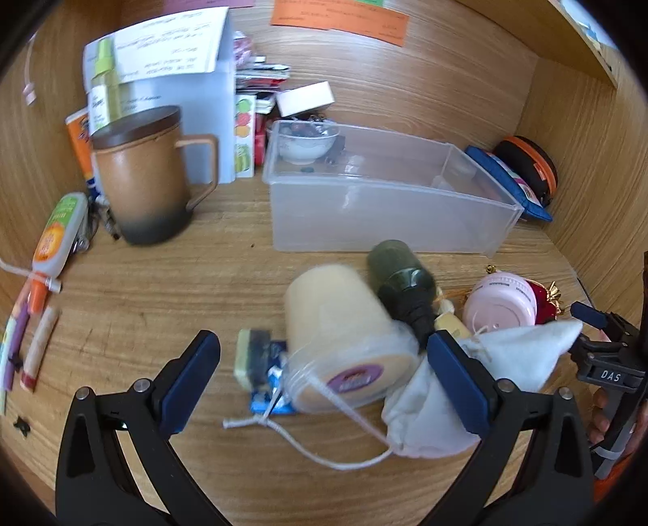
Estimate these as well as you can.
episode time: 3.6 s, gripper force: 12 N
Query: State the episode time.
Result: The episode time is 3.6 s.
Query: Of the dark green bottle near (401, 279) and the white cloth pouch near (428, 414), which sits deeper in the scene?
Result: the dark green bottle
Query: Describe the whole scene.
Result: A cluttered wooden surface holds a brown lidded mug, a clear plastic bin, a cream-coloured tub lying on its side, a dark green bottle and a white cloth pouch. Small bottles and tubes lie along the left side, and papers and packets stand at the back. Black gripper jaws with blue pads reach in from the bottom and right edges.
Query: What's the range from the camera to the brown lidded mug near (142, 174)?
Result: 5.8 in, roughly.
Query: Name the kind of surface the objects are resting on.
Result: They are resting on a light wood-grain surface.
